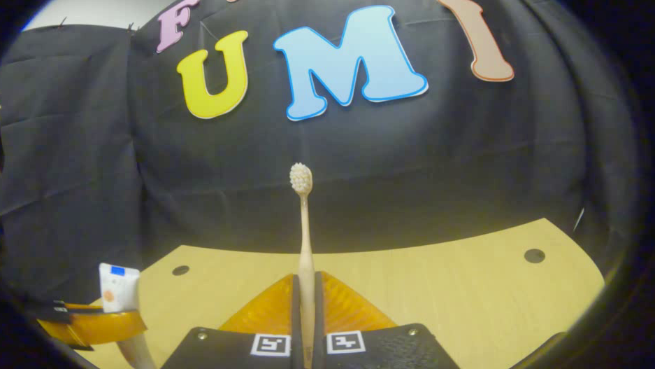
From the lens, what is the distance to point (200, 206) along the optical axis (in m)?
0.72

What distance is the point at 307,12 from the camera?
462 mm

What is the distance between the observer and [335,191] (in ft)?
1.86

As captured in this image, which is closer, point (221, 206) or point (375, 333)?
point (375, 333)

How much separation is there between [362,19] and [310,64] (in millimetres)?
203

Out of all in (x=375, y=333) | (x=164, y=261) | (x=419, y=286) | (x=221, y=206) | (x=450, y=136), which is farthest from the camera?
(x=221, y=206)

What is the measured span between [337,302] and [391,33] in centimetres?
58.8

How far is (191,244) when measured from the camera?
2.512ft

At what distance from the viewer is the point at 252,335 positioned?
2.55 inches

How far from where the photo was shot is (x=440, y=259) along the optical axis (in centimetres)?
41.9

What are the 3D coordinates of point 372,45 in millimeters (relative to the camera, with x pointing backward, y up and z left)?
(-435, 372, -117)

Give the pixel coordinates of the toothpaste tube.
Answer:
(117, 288)

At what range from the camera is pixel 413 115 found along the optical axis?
459 mm

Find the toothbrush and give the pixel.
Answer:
(303,229)

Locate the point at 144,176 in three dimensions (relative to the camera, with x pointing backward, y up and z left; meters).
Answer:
(-0.747, 0.033, 0.801)

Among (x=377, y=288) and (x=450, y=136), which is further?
(x=450, y=136)

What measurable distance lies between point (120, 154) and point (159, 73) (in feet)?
1.40

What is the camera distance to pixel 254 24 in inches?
20.23

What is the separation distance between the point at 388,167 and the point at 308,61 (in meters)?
0.37
